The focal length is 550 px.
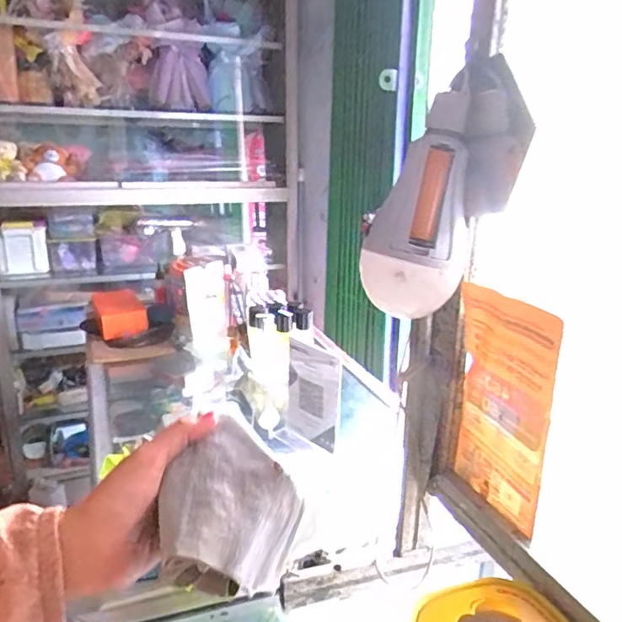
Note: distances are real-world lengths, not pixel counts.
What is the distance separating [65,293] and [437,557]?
1.645m

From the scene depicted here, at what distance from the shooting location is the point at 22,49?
1712mm

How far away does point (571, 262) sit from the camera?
2.673ft

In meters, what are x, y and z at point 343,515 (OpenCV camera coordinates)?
(0.061, 0.387, 1.037)

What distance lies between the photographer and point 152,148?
208.9 cm

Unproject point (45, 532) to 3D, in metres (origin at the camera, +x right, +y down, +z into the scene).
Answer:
(-0.161, 0.134, 0.332)

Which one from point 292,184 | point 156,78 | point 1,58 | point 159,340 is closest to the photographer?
point 159,340

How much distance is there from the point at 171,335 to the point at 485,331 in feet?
3.032

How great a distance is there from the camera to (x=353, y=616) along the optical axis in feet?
2.512

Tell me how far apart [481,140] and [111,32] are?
1660 mm

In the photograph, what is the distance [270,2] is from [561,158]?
167.2cm

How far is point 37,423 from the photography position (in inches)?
79.02

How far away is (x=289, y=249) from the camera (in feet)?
6.822

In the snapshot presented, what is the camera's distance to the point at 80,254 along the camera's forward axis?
190.4 cm

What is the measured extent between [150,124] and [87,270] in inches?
24.12

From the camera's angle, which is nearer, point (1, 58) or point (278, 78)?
point (1, 58)

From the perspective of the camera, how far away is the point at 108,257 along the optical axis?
1.948 metres

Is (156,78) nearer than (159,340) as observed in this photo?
No

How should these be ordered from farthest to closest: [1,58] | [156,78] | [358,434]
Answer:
[156,78], [1,58], [358,434]

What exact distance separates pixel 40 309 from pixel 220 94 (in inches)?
38.17

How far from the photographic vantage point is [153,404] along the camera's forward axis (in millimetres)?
1228

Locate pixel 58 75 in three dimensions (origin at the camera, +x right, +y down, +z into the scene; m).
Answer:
(-0.801, -0.747, 1.737)

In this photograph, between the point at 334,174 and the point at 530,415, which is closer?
the point at 530,415
